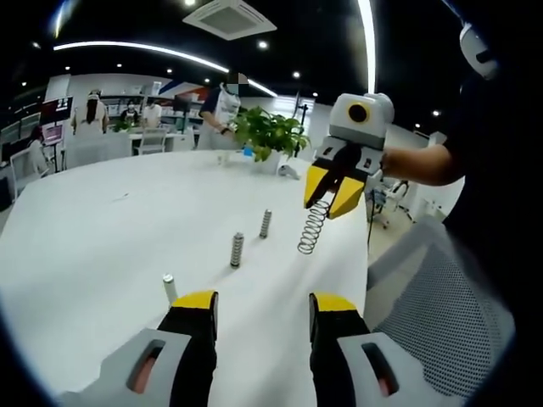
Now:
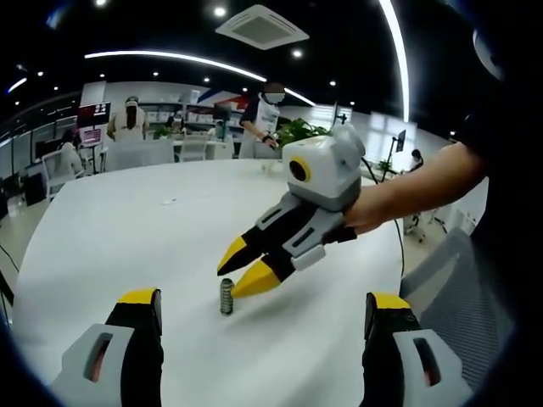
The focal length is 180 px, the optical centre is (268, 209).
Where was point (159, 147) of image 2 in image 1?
[117, 141]
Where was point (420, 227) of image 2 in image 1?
[383, 214]
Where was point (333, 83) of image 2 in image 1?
[296, 74]
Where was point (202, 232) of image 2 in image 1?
[152, 227]
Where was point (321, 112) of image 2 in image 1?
[282, 103]
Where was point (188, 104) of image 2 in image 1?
[149, 96]
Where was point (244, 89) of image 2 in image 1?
[206, 80]
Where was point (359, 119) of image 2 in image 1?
[320, 110]
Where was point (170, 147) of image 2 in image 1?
[128, 141]
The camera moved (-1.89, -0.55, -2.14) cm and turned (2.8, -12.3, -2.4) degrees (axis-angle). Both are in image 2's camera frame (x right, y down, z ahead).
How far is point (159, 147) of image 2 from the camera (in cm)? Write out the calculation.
Match in image 1: (117, 141)
Lens distortion: too large to triangulate
Estimated depth ≈ 101.1 cm
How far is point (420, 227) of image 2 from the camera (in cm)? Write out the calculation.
Match in image 1: (383, 214)
Lens distortion: too large to triangulate
Estimated depth ≈ 289.6 cm
